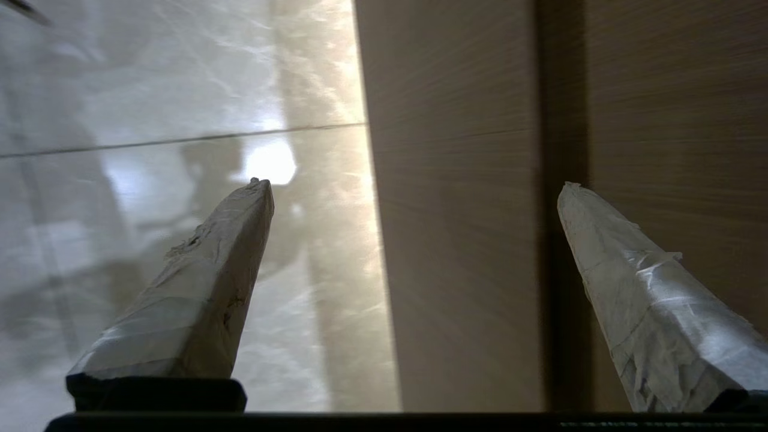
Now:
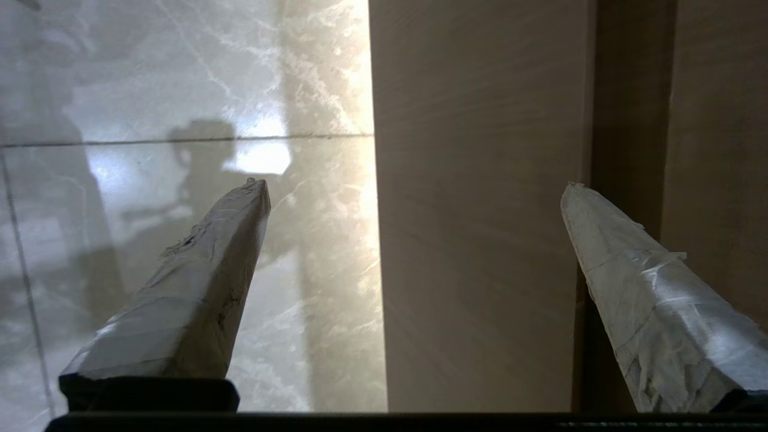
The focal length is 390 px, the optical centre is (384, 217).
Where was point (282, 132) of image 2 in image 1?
[282, 126]
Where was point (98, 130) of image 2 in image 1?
[109, 134]
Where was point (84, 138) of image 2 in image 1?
[97, 143]
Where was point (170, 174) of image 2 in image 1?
[180, 174]
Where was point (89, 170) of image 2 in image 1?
[103, 172]
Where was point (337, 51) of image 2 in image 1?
[329, 45]
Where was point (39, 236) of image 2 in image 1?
[61, 236]
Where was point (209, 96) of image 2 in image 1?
[210, 96]
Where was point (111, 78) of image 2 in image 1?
[118, 85]
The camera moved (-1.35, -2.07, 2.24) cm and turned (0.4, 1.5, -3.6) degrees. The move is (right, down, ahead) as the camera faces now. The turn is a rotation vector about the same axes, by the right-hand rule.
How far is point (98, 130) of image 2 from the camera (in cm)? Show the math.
In image 1: (109, 134)
Lens distortion: small
With the camera's turn undone = (109, 134) rotated by (-0.4, -1.5, 3.6) degrees = (100, 118)
Shift in y = 118 − 130 = -12 px
Pixels from centre = 118 − 217 = -99 px
Depth = (focal length × move down − pixels from centre × move ahead) / shift = (390 × (-2.07) − (-99) × 2.24) / (-12) = (-807.3 − (-221.76)) / (-12) = -585.54 / (-12) = 48.8 cm
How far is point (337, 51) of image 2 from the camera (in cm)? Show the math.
In image 1: (329, 45)
Lens distortion: small
With the camera's turn undone = (329, 45) rotated by (-0.4, -1.5, 3.6) degrees = (330, 44)
Shift in x = 330 − 337 = -7 px, too small to triangulate
Depth by eye ≈ 56.4 cm
